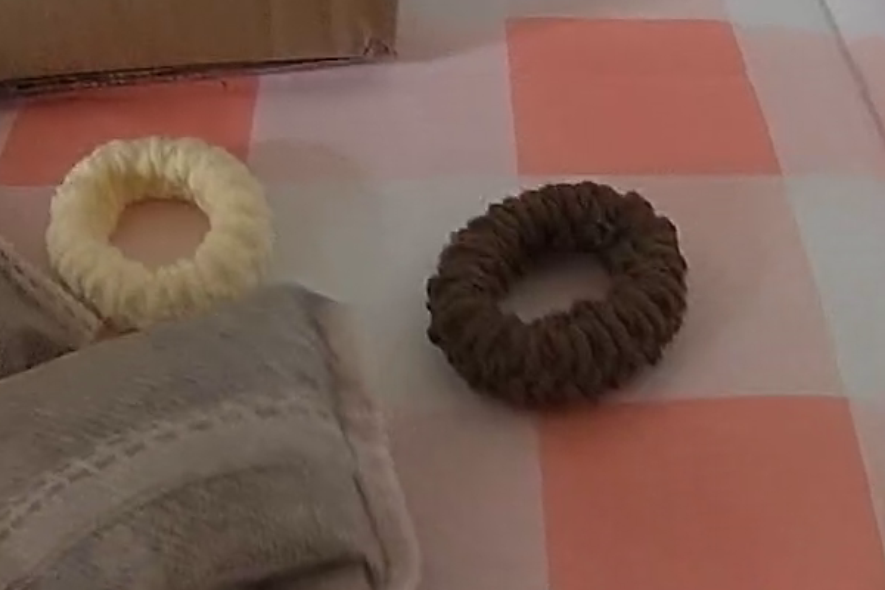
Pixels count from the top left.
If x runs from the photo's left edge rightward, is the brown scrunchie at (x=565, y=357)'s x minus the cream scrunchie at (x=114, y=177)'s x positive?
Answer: yes
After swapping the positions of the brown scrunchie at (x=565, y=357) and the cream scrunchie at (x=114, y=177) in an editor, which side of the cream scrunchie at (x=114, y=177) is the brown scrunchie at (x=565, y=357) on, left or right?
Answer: left
